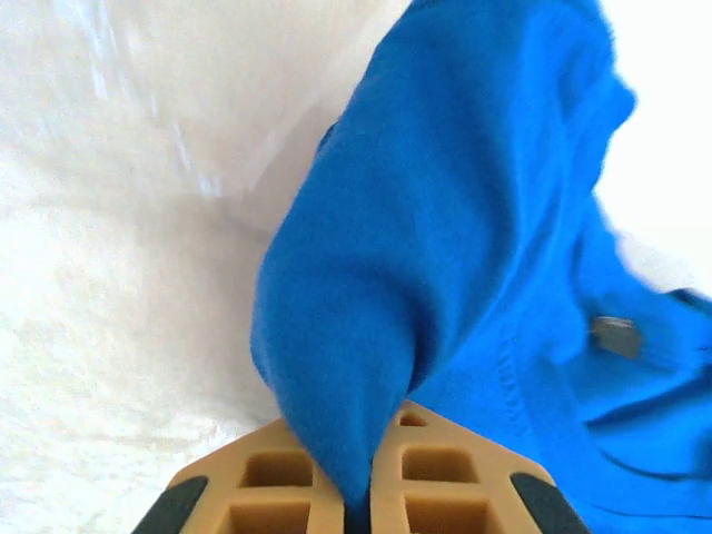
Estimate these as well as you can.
Say whether the spot at pixel 642,488 is located less than 10 cm from the camera that shot this. Write 1 for yes and 0 for no.

0

Compute the norm of the vector from the spot at pixel 642,488 to the t-shirt at 444,224. In centimeters, please. Number only.

19.0

Determine whether the t-shirt at 444,224 or the spot at pixel 704,244 is closer to the camera.

t-shirt at 444,224

When you look at this picture and think about how far things are from the camera, which would you say is nearer, the spot at pixel 61,259 or the spot at pixel 591,201?

spot at pixel 61,259

Depth to the spot at pixel 385,392, please. In centimeters, please. Number only.

7.2

From where the camera stands, is the spot at pixel 362,464 or the spot at pixel 651,167 closer?

spot at pixel 362,464

what is distance between the spot at pixel 704,244 and the spot at pixel 61,259
In centimeters, please. Number only.

27.3

The spot at pixel 591,201 from the spot at pixel 362,464, distance? In centimeters, please. Number only.

15.4

